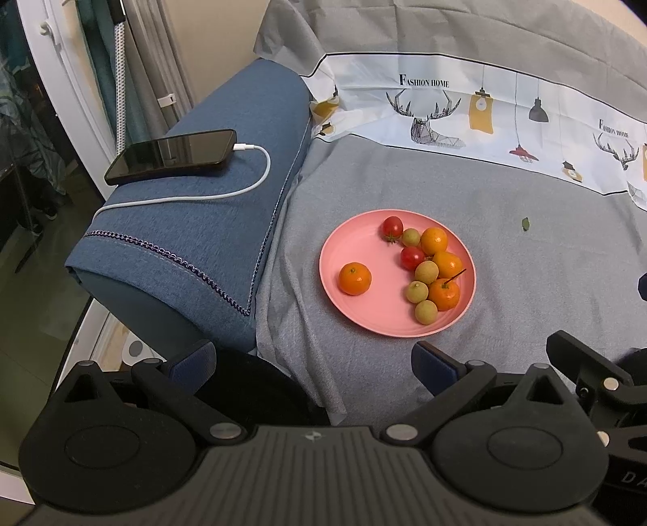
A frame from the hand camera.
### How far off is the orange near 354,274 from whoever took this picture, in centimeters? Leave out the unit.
34.4

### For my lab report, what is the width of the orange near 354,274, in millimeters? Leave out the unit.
39

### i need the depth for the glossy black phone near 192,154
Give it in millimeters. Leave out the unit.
294

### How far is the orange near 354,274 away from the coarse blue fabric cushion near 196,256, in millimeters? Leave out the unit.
176

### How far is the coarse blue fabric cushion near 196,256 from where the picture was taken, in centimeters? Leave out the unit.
25.4

